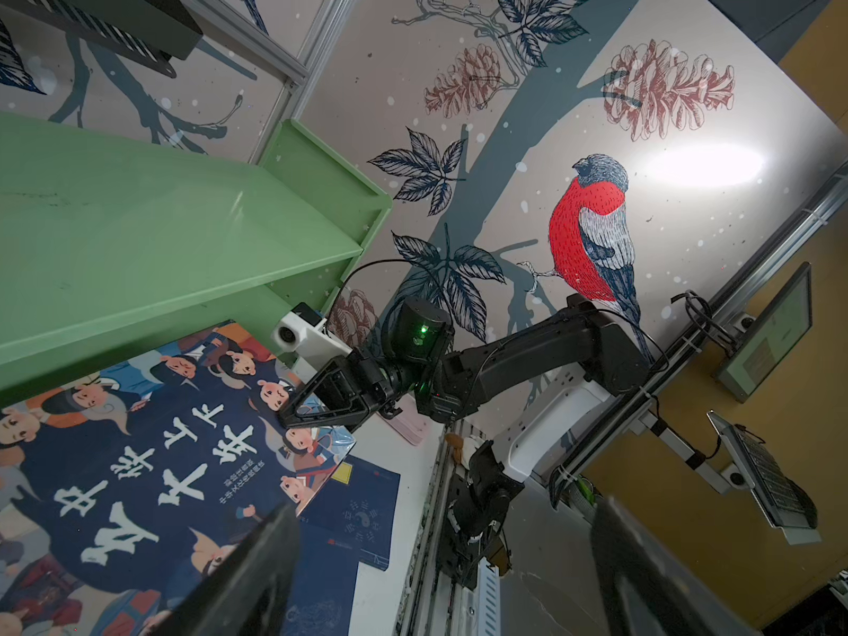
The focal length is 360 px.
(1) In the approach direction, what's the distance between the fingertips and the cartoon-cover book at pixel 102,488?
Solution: 8.6 centimetres more.
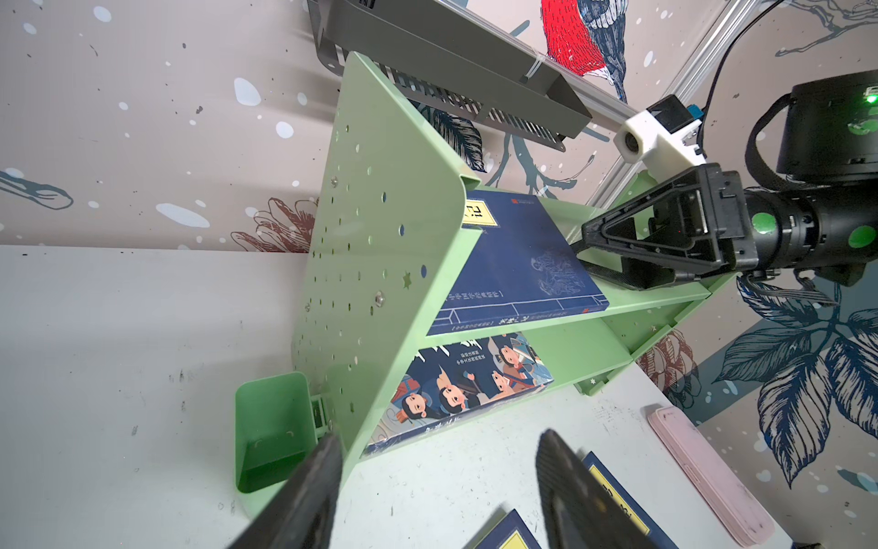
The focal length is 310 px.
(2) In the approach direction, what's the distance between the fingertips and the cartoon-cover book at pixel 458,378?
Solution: 17.4 centimetres more.
